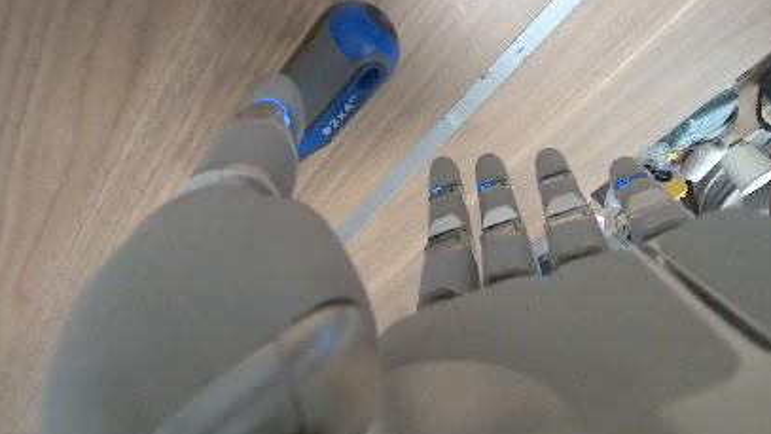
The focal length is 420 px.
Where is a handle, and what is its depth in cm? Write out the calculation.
Pixel: (334, 88)
Edge pixels: (300, 45), (363, 104)
Span in the image = √((363 - 300)² + (104 - 45)²) = 86 px
Physical span ≈ 3.3 cm
Depth = focal length · physical span / span in the image = 420 · 3.3 / 86 = 16.1 cm
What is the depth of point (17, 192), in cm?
18.0
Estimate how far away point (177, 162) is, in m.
0.202
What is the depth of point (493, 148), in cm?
30.8
